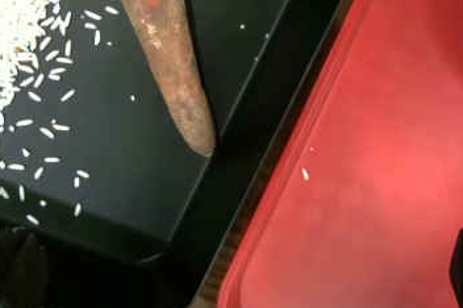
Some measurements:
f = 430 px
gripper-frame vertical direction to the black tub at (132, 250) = Down
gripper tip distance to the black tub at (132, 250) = 0.133 m
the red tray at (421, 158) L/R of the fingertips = Right
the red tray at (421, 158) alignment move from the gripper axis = 0.100 m right, then 0.065 m down
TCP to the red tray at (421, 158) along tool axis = 0.134 m
